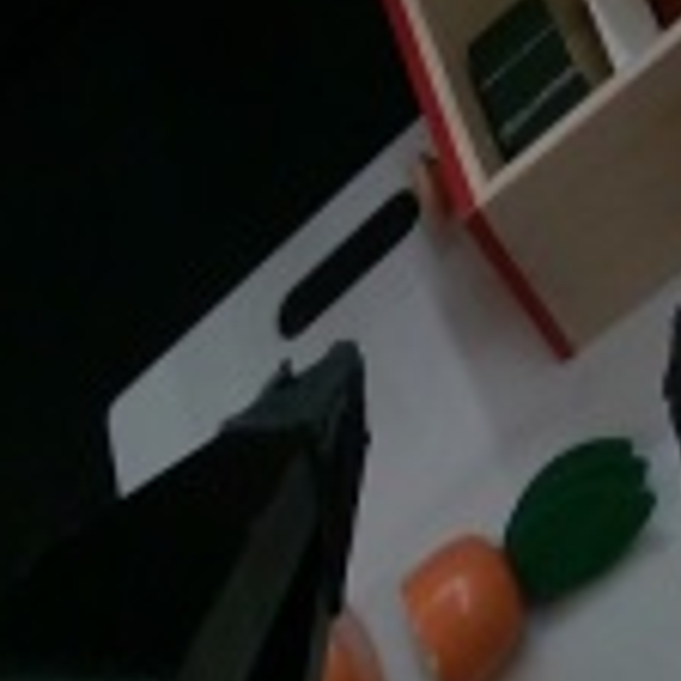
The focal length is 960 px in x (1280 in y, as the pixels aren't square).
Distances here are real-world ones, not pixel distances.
Please determine how far apart the spot at (653, 641) and the spot at (532, 647) are.
=> About 0.05 metres
Could you tell me how far apart the spot at (635, 130) and the spot at (15, 556) really are?
=> About 0.36 metres
Give me the depth of the spot at (501, 9).
=> About 0.39 metres
Checking: how far is the spot at (653, 641) from my camera right now?
=> About 0.33 metres
Give me the range from the camera to the spot at (635, 130).
=> About 0.31 metres
Can you tell if the spot at (15, 556) is closer to the camera than the spot at (532, 647)? (yes/no)
=> No
